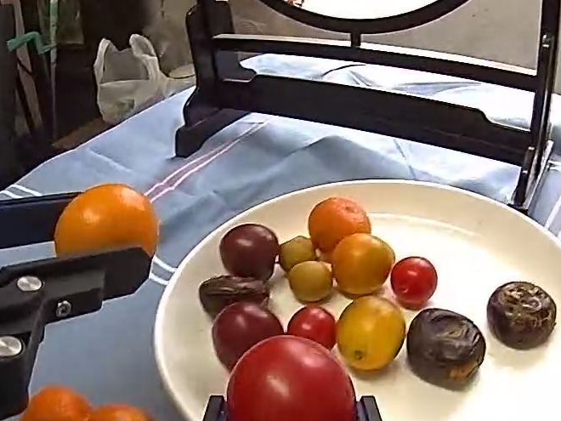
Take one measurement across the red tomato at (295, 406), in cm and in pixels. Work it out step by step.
Real size ≈ 2.9 cm
Opposite edges: (227, 406), (355, 406)
Size in pixels = 355 - 227 = 128 px
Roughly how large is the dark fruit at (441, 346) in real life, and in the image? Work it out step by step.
Real size ≈ 4.2 cm
Opposite edges: (407, 335), (483, 361)
Size in pixels = √((483 - 407)² + (361 - 335)²) = 80 px
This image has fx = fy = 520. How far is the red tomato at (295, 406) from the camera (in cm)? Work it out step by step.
Distance from the camera = focal length × real size / size in pixels = 520 × 2.9 / 128 = 11.8 cm
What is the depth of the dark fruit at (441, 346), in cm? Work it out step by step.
Distance from the camera = focal length × real size / size in pixels = 520 × 4.2 / 80 = 27.3 cm
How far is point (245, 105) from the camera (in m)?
0.535
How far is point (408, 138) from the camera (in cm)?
45.2
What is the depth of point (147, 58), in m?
1.183
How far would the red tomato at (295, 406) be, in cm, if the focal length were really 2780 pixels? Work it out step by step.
Distance from the camera = focal length × real size / size in pixels = 2780 × 2.9 / 128 = 63.0 cm
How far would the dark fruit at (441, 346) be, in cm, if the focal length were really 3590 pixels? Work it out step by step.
Distance from the camera = focal length × real size / size in pixels = 3590 × 4.2 / 80 = 188.5 cm
